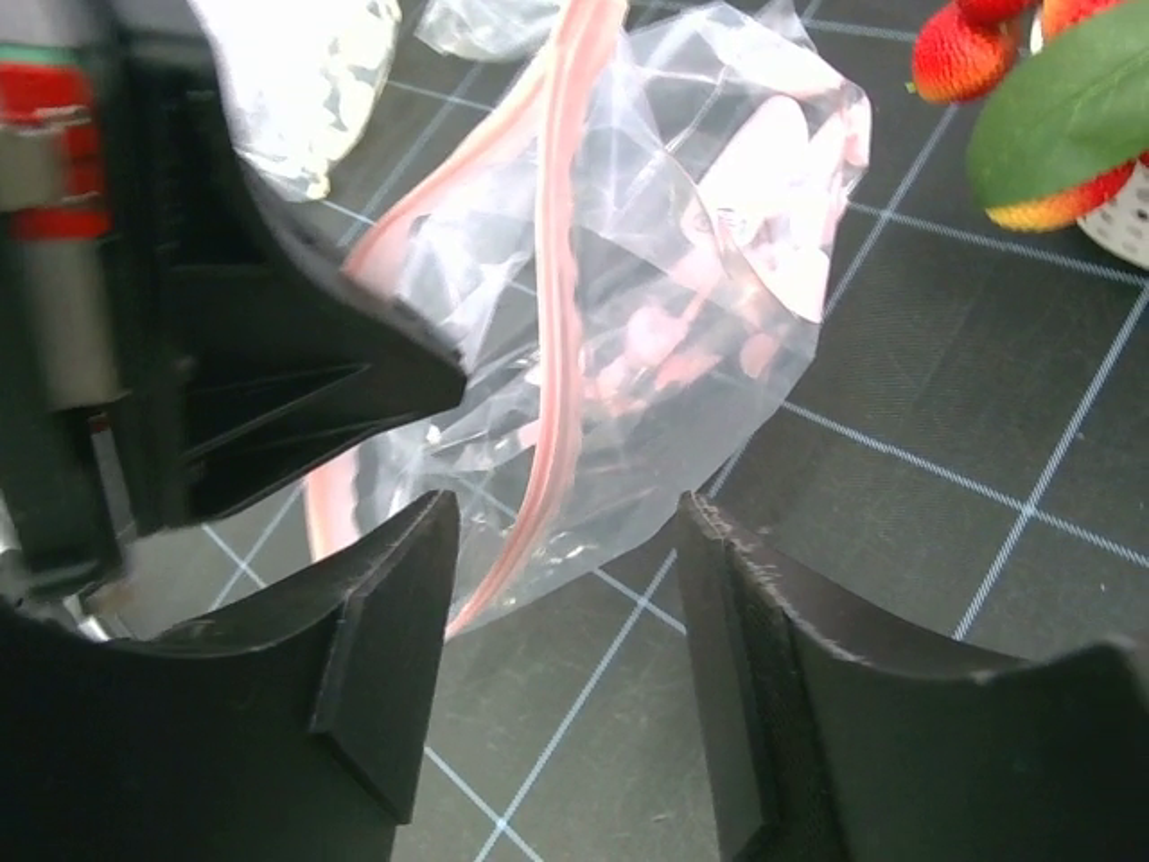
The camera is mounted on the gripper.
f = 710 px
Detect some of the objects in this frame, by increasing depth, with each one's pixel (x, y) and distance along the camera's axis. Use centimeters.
1. artificial strawberry plant: [1058, 131], 19.7 cm
2. white plastic bag: [302, 83], 49.2 cm

